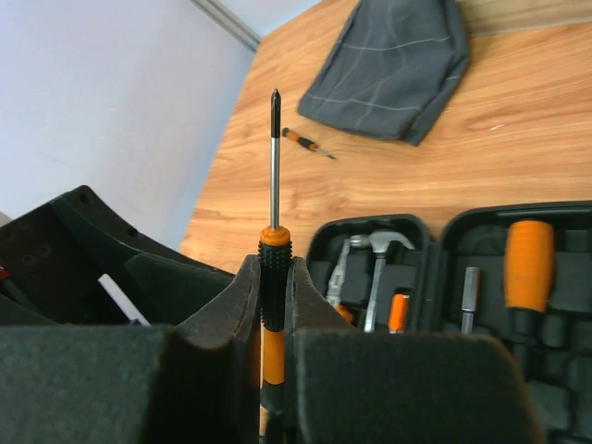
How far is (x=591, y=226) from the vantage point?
23.5 centimetres

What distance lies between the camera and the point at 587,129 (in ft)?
0.888

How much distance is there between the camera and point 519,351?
0.226 metres

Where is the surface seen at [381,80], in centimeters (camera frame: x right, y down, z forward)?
(10.4, -16.4, 42.4)

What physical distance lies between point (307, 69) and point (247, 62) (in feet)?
1.058

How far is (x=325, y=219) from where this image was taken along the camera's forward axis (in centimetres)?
44.7

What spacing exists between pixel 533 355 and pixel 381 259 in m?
0.140

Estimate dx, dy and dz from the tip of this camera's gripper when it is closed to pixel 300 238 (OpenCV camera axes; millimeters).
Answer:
(15, 5, 319)

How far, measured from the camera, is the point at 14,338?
3.3 centimetres

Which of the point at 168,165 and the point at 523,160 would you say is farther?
the point at 168,165

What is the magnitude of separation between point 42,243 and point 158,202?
0.599 m

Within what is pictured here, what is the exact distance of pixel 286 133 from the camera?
0.574 m

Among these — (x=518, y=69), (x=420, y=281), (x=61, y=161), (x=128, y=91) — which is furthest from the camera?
(x=128, y=91)

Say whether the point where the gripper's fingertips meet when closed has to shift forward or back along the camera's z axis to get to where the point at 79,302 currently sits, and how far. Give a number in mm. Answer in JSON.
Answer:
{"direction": "forward", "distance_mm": 40}

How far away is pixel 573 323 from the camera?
22.3 cm

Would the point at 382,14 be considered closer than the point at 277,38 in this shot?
Yes

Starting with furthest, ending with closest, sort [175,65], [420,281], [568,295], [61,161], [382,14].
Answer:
[175,65]
[61,161]
[382,14]
[420,281]
[568,295]

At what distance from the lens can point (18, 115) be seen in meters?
0.608

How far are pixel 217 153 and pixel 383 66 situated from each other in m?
0.437

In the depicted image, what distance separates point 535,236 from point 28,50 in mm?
786

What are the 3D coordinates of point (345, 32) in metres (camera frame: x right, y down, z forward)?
(0.076, -0.272, 0.521)

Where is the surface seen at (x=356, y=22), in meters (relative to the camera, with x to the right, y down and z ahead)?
(0.091, -0.282, 0.512)

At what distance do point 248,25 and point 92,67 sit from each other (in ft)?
1.213

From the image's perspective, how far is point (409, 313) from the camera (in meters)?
0.289

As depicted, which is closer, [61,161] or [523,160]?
[523,160]

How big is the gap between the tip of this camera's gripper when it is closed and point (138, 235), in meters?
0.099

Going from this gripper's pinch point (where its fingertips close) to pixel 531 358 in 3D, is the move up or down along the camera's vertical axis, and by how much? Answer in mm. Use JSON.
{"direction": "down", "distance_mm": 68}
